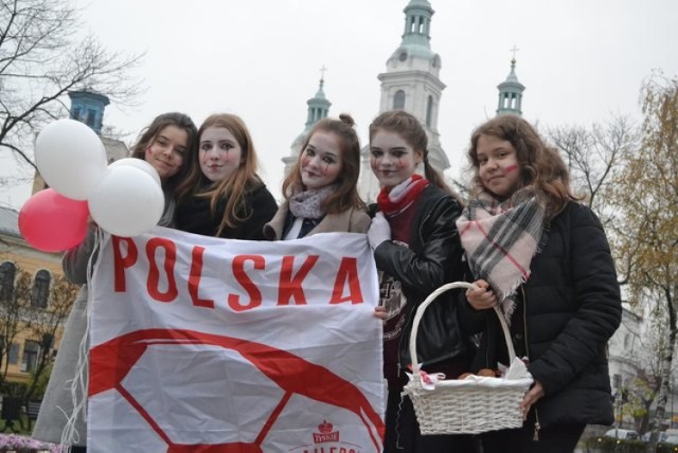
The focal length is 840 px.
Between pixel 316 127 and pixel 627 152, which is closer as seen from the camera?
pixel 316 127

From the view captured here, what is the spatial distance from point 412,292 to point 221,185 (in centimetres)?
126

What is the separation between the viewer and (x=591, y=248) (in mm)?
3766

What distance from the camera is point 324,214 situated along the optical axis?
4.80 meters

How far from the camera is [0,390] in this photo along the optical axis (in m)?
29.5

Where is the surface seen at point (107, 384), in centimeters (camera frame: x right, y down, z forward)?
(-116, 80, 422)

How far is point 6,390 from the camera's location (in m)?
28.7

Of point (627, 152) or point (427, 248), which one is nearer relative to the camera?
point (427, 248)

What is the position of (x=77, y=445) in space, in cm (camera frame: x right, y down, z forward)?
(-134, 112, 430)

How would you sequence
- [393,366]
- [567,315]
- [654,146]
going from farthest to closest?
[654,146] → [393,366] → [567,315]

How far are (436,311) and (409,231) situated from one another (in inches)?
19.0

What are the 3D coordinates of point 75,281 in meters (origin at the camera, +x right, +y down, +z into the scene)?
(-1.41, 0.29, 4.51)

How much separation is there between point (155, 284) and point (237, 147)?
3.29 ft

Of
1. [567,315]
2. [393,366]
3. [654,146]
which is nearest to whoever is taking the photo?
[567,315]

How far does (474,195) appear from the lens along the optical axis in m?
4.26

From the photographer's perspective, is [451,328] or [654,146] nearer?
[451,328]

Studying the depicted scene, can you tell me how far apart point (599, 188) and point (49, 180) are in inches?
874

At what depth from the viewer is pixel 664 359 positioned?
2033 cm

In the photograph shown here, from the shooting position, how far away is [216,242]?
461cm

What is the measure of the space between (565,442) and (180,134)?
9.04 ft

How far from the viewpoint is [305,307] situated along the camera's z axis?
450cm

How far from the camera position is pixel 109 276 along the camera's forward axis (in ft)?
14.3

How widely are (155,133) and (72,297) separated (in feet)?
87.7
